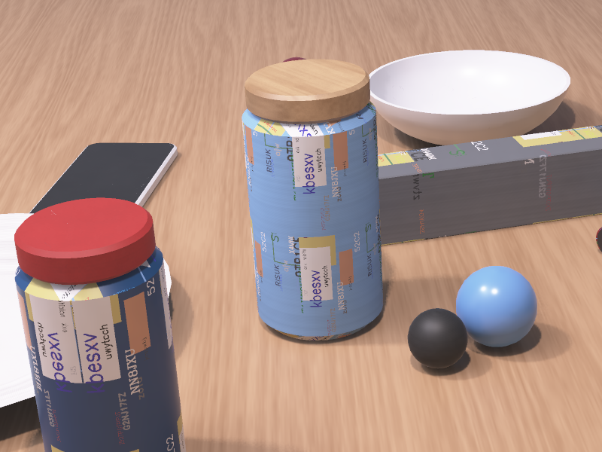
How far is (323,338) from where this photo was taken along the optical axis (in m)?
0.673

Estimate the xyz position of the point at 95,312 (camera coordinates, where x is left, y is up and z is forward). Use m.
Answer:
(0.084, -0.035, 0.505)

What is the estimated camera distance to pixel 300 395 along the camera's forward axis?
0.627 metres

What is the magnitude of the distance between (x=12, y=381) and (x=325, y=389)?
0.164 meters

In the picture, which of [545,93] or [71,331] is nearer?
[71,331]

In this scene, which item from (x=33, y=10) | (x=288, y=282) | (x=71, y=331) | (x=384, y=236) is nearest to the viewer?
(x=71, y=331)

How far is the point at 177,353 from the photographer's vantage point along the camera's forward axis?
0.672m

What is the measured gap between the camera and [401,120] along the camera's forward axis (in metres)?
0.900

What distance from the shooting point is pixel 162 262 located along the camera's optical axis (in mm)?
529

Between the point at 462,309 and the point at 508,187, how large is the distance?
6.21 inches

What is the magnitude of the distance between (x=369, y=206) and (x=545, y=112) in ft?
0.945

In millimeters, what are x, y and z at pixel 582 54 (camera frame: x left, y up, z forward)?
(-254, 155, 1115)

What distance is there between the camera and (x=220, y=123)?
1006 mm

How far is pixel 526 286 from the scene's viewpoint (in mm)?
643

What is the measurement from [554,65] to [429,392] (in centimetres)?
41.5

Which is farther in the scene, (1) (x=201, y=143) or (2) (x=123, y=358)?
(1) (x=201, y=143)

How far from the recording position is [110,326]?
50.9 cm
